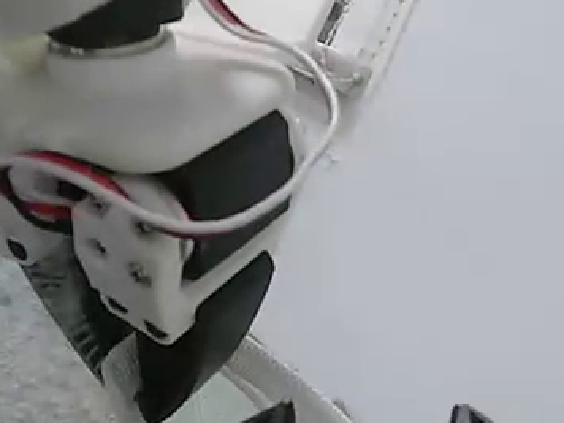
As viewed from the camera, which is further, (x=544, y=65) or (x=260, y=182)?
(x=544, y=65)

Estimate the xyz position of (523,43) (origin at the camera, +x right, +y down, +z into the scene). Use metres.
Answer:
(0.168, -0.117, 0.496)

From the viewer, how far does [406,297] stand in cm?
51.1

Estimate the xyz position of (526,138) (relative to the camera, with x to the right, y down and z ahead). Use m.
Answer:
(0.165, -0.050, 0.476)

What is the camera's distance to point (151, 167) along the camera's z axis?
120 mm

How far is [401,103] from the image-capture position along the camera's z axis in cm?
55.2

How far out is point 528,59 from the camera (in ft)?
1.61

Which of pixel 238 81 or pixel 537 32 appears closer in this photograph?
pixel 238 81

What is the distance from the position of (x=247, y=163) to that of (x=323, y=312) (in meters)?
0.44

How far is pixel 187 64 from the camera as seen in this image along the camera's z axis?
0.430 ft

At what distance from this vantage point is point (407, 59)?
1.826 feet

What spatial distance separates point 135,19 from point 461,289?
1.313ft

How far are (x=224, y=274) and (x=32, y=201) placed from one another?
37 mm

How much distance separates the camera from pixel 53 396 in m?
0.42

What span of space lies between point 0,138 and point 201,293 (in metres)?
0.04

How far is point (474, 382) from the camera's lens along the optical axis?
0.46 metres

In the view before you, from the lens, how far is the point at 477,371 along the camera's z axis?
46.1 cm

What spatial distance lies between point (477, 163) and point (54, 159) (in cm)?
41.3

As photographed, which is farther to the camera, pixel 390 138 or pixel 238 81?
pixel 390 138

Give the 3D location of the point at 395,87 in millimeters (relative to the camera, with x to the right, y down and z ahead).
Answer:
(88, -96, 558)

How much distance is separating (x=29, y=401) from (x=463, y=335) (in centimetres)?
27.3
